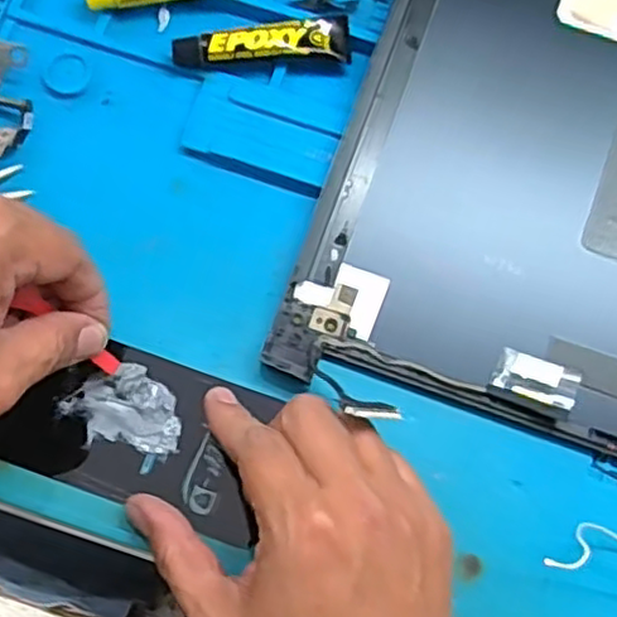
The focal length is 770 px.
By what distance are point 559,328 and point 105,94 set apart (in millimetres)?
248

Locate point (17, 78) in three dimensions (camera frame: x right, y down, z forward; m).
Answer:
(-0.145, -0.113, 0.388)

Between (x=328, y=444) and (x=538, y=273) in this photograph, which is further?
(x=538, y=273)

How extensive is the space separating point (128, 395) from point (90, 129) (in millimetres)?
136

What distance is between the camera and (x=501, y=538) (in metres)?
0.343

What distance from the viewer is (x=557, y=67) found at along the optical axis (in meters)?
0.404

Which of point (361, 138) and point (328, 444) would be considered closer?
point (328, 444)

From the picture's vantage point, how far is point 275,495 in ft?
0.903

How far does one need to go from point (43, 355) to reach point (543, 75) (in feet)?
0.903

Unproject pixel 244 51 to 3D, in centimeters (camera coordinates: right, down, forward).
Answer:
(-3.3, -12.4, 39.3)

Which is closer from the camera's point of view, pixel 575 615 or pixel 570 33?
pixel 575 615

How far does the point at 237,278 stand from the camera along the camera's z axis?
1.223ft

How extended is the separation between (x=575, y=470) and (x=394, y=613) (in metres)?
0.131

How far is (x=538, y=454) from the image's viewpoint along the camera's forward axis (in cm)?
35.7

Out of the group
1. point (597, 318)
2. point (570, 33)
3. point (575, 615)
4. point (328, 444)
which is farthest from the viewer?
point (570, 33)

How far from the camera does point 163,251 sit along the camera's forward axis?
1.228 ft

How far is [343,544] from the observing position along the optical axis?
10.41 inches

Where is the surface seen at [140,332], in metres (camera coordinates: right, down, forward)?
(-0.079, 0.012, 0.360)

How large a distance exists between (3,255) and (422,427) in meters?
0.194

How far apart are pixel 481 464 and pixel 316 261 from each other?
0.120m

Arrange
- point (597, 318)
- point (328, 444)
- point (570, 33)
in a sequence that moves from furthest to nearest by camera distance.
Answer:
point (570, 33), point (597, 318), point (328, 444)

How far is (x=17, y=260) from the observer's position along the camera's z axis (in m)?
0.268

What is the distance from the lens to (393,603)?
0.269 metres
